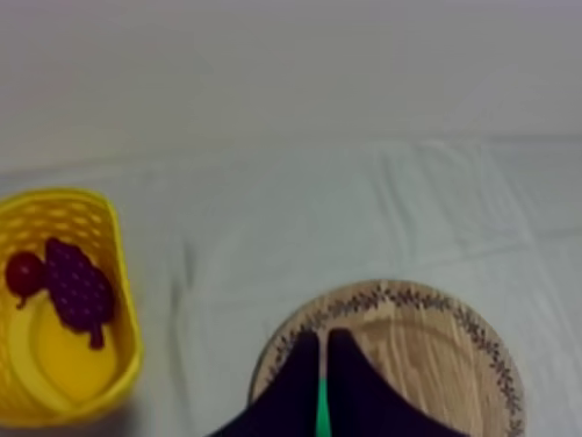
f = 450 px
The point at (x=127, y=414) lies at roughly 42.4 centimeters from the camera.
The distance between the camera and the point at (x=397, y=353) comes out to 49.4 centimeters.
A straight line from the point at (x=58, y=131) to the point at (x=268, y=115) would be 28.8 centimeters long.
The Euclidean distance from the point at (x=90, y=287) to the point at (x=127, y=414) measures 14.2 centimeters.
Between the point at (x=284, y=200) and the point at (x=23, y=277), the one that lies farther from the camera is the point at (x=284, y=200).
